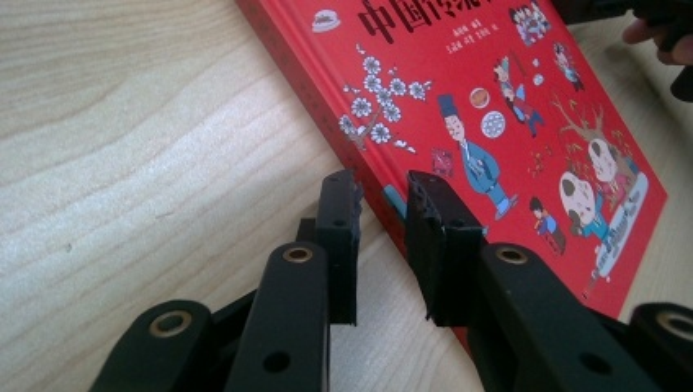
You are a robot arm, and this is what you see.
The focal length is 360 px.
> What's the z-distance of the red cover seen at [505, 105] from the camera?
15.1 centimeters
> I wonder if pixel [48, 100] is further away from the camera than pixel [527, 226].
No
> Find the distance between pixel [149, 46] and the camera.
9.7 centimeters
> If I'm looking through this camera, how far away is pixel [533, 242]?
13.3 centimeters
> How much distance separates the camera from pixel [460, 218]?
7.4 centimeters
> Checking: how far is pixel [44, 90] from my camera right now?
8.3 centimeters
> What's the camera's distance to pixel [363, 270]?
11.2 centimeters
